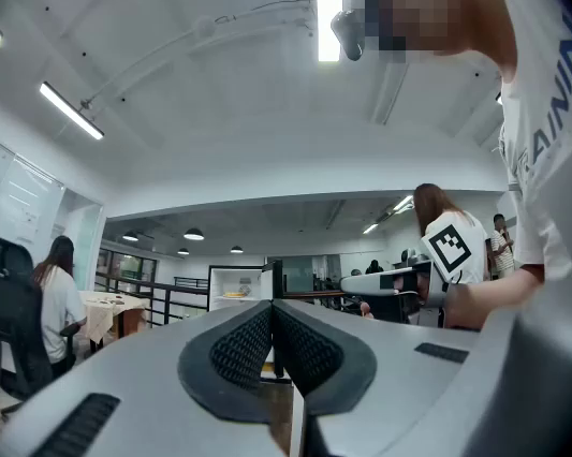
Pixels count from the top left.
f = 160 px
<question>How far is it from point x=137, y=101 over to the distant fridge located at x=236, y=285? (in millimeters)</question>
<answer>3267</answer>
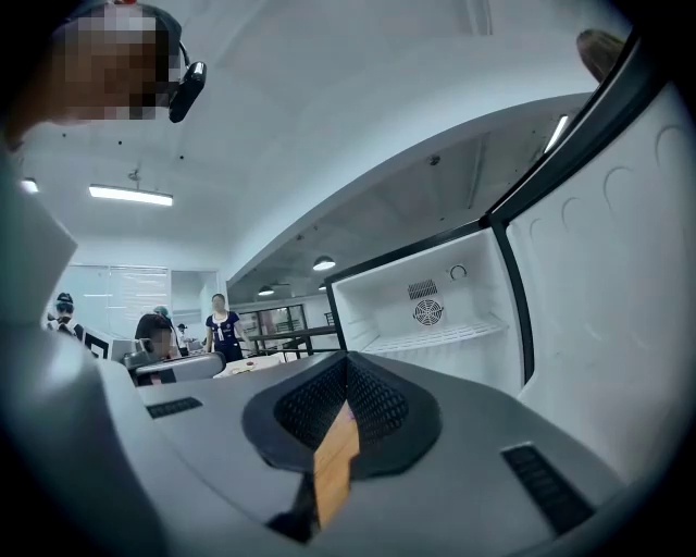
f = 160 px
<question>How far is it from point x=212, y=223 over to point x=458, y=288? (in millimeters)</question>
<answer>3958</answer>
